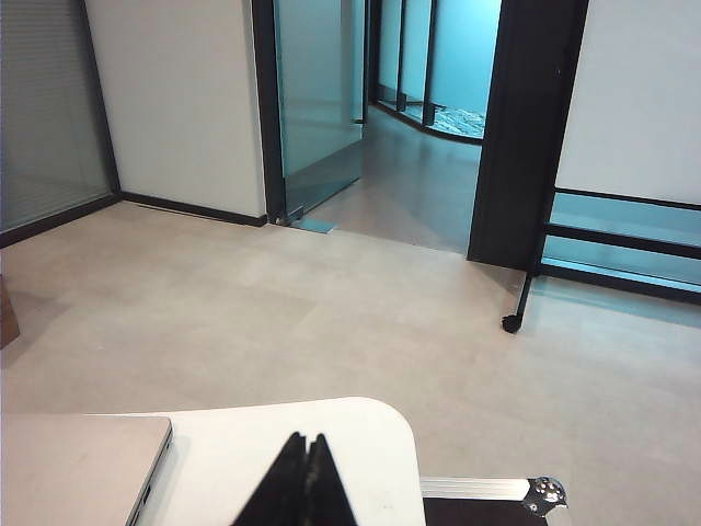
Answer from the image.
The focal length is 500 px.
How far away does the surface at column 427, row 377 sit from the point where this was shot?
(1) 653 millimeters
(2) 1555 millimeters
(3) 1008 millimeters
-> (2) 1555 millimeters
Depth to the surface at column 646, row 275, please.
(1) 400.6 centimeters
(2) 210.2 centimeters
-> (2) 210.2 centimeters
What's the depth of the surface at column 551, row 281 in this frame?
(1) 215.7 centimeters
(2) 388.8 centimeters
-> (1) 215.7 centimeters
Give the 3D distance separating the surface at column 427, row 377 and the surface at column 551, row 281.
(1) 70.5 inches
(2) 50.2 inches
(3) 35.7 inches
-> (3) 35.7 inches
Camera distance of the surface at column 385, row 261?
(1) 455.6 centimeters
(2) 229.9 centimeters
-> (2) 229.9 centimeters
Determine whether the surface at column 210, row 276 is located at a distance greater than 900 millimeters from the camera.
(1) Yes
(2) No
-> (1) Yes
